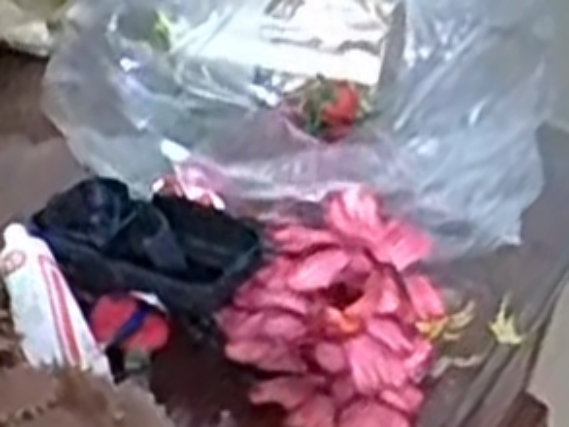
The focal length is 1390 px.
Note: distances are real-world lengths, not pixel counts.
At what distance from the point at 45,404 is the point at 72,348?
0.237ft

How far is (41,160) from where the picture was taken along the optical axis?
0.883m

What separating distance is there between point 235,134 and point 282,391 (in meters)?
0.121

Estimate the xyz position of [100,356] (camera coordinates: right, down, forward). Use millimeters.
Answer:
(-78, 61, 590)

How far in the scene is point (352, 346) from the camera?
1.960 feet

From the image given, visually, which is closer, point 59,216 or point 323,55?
point 59,216

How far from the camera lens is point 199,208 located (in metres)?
0.660

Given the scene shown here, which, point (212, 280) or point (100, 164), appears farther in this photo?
point (100, 164)

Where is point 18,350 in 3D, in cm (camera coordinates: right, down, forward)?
(-11.3, 5.8, 58.5)

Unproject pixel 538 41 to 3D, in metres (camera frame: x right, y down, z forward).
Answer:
(0.125, -0.085, 0.698)

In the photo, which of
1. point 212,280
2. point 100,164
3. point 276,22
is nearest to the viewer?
point 212,280

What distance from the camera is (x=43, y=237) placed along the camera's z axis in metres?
0.645

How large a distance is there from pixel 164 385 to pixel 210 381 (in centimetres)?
2.4

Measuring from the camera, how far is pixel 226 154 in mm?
654

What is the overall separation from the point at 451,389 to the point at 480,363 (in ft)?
0.064

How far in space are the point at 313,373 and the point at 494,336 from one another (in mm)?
106

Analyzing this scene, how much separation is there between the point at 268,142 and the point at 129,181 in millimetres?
81

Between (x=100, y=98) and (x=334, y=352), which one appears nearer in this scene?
(x=334, y=352)

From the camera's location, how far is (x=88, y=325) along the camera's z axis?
60.9 centimetres

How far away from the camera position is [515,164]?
0.729 m

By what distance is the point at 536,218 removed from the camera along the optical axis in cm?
93.1

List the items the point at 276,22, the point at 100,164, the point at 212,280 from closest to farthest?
the point at 212,280 < the point at 100,164 < the point at 276,22

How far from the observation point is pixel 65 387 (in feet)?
1.756
